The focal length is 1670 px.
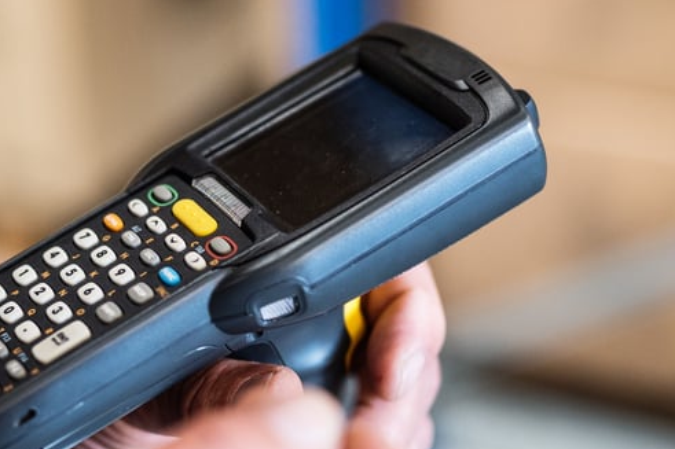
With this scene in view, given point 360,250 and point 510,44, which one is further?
point 510,44

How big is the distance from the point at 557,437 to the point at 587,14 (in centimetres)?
42

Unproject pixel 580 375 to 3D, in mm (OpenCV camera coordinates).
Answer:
(242, 152, 1694)

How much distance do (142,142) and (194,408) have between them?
50.4 inches

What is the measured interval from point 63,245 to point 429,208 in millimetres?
137

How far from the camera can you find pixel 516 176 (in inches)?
23.4

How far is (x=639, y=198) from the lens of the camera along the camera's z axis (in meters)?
1.60

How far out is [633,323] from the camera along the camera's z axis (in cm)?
163

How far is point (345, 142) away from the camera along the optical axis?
0.61m

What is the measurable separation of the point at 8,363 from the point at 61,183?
125 centimetres

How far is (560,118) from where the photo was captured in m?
1.60

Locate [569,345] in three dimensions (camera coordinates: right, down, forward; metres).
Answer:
(0.23, 0.12, 1.67)

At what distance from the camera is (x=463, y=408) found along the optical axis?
1.69 m

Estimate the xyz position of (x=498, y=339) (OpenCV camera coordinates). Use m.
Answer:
(0.16, 0.12, 1.70)

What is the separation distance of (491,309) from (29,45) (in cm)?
55

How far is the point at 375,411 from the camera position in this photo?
2.00 ft

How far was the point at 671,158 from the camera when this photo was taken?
5.12ft

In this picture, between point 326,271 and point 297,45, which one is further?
point 297,45

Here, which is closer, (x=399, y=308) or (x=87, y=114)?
(x=399, y=308)

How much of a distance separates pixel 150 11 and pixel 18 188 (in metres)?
0.24

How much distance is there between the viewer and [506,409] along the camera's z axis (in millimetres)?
1687
